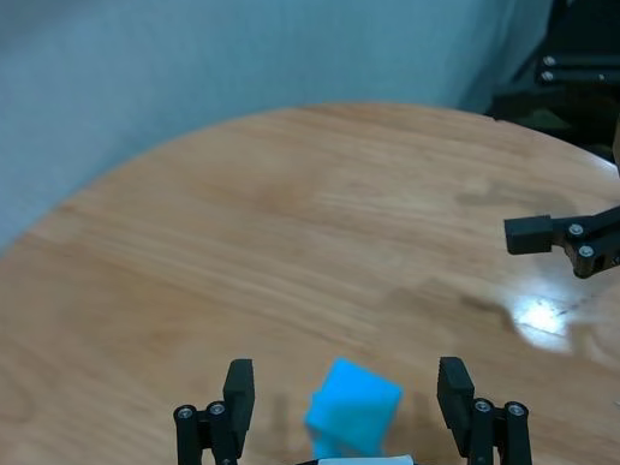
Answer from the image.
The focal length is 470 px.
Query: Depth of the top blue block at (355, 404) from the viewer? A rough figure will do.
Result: I'd say 183 millimeters.
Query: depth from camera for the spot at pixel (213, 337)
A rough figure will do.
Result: Its depth is about 302 millimeters.
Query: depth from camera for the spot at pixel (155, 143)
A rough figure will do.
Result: I'd estimate 437 millimeters.
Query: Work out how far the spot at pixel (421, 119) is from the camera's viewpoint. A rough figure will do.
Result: It's roughly 400 millimeters from the lens.
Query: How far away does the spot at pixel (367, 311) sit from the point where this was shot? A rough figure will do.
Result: I'd say 303 millimeters.
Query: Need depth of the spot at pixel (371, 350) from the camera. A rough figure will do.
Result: I'd say 288 millimeters.
